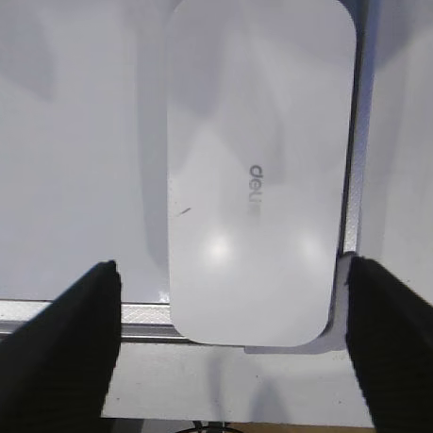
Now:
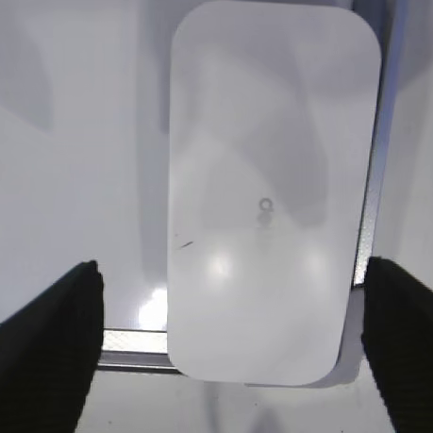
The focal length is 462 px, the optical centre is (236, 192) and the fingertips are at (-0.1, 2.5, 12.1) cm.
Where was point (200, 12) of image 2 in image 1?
[192, 1]
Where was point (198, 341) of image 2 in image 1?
[200, 305]
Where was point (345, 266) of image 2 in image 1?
[331, 230]
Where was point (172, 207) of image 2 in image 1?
[170, 175]
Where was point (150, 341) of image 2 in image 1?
[157, 314]
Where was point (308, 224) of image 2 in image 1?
[295, 194]
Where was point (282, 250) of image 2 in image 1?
[273, 217]
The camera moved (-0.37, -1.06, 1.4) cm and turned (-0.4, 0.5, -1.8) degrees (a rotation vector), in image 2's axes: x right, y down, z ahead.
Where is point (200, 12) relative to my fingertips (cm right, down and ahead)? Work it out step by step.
In image 1: (192, 1)
Lens distortion: small
Corrected for the turn = (192, 1) rotated by (0.4, -0.5, 1.8) degrees = (194, -4)
Disparity in y = -4 − 12 = -16 px
Pixels from centre = -4 − 192 = -196 px
Depth = (focal length × move down − pixels from centre × move ahead) ÷ disparity = (462 × (-1.06) − (-196) × 1.4) ÷ (-16) = (-489.72 − (-274.4)) ÷ (-16) = -215.32 ÷ (-16) = 13.5 cm
Right of the camera = (x − centre x) × depth ÷ focal length = (200 − 236) × 13.5 ÷ 462 = -1.1 cm
Down from the camera = (y − centre y) × depth ÷ focal length = (12 − 192) × 13.5 ÷ 462 = -5.3 cm
Offset = (right, down, depth) − fingertips = (-1.1, -5.3, 13.5) − (-0.1, 2.5, 12.1) = (-1.0, -7.8, 1.4) cm
Would the fingertips close on that exact spot? no
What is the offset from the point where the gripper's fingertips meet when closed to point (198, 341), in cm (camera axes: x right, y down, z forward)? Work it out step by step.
In image 1: (200, 305)
Lens distortion: small
Corrected for the turn = (200, 305) rotated by (0.4, -0.5, 1.8) degrees = (193, 300)
Disparity in y = 300 − 341 = -41 px
Pixels from centre = 300 − 192 = 108 px
Depth = (focal length × move down − pixels from centre × move ahead) ÷ disparity = (462 × (-1.06) − 108 × 1.4) ÷ (-41) = (-489.72 − 151.2) ÷ (-41) = -640.92 ÷ (-41) = 15.6 cm
Right of the camera = (x − centre x) × depth ÷ focal length = (198 − 236) × 15.6 ÷ 462 = -1.3 cm
Down from the camera = (y − centre y) × depth ÷ focal length = (341 − 192) × 15.6 ÷ 462 = 5.0 cm
Offset = (right, down, depth) − fingertips = (-1.3, 5.0, 15.6) − (-0.1, 2.5, 12.1) = (-1.2, 2.5, 3.5) cm
Would the fingertips close on that exact spot? no
